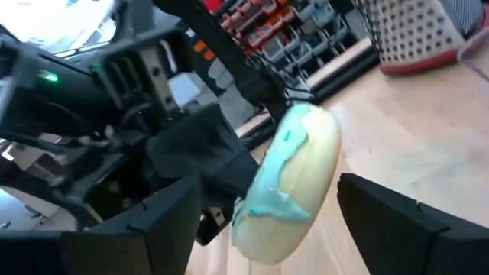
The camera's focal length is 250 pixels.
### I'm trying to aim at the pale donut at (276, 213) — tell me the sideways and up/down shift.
Right 0.2 centimetres, down 1.0 centimetres

